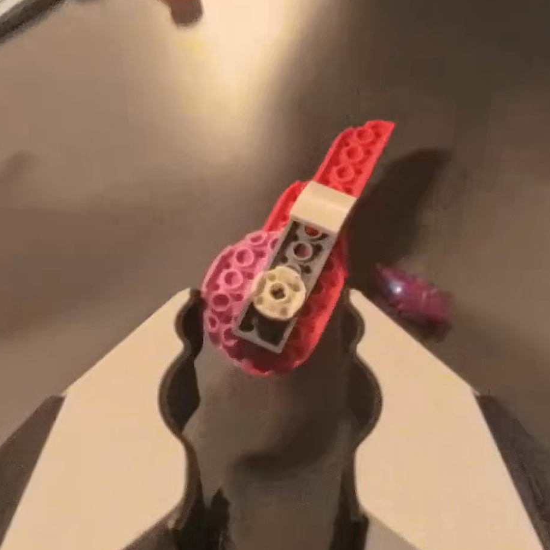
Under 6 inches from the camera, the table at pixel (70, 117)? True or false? False
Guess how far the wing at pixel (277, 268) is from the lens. 5.3 inches
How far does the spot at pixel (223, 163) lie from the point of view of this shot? 7.9 inches
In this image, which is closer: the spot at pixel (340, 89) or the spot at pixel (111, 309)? The spot at pixel (111, 309)
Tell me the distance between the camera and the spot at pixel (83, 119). 8.6 inches
